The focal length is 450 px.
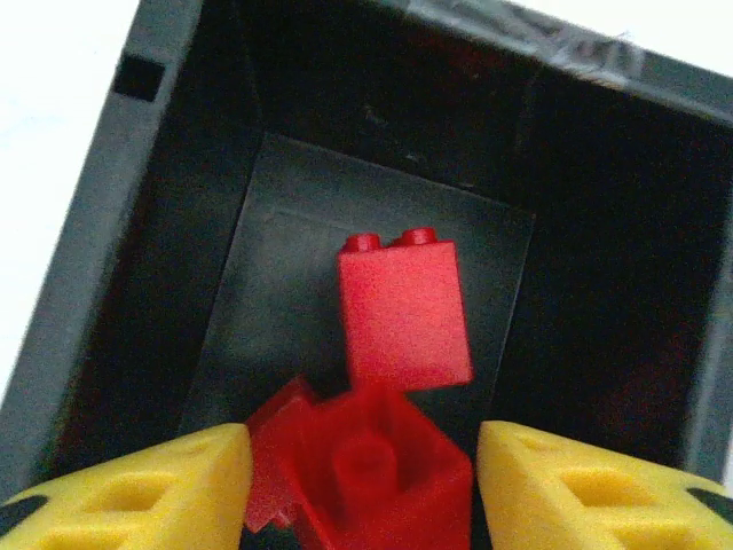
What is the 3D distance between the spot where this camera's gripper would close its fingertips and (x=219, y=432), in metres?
0.029

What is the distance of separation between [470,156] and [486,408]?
0.084 meters

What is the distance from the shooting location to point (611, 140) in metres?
0.099

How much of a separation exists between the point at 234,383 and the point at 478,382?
0.266 ft

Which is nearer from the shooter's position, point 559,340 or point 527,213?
point 559,340

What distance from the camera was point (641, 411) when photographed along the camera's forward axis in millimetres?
90

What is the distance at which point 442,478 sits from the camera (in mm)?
82

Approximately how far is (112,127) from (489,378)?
131mm

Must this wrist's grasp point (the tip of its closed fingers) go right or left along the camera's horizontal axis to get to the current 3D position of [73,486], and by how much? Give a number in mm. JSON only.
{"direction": "left", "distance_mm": 43}

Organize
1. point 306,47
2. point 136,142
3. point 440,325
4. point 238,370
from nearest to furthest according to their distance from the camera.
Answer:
point 136,142 < point 306,47 < point 440,325 < point 238,370

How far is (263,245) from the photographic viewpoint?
0.148m

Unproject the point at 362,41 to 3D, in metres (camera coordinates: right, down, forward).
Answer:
(0.001, -0.046, 0.088)

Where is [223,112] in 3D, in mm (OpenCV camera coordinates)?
(-31, -37, 100)

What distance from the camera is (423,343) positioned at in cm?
11.8

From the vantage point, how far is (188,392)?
0.464ft

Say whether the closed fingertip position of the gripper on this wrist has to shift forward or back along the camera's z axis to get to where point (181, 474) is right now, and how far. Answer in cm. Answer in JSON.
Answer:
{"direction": "back", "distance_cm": 2.4}

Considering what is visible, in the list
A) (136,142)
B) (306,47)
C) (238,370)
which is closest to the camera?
(136,142)

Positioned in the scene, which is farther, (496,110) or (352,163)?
(352,163)

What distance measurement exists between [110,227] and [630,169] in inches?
4.43

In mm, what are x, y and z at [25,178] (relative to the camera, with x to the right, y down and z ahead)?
(-106, -31, 141)

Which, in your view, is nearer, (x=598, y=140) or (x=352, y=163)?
(x=598, y=140)

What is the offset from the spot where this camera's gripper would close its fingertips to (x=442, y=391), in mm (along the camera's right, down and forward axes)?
(27, 3, 59)

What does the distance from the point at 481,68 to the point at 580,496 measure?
0.078 meters

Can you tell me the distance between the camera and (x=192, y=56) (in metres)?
0.077

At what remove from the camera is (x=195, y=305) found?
123 millimetres

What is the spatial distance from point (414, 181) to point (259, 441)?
9.6 centimetres

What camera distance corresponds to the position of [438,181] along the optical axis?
0.153m
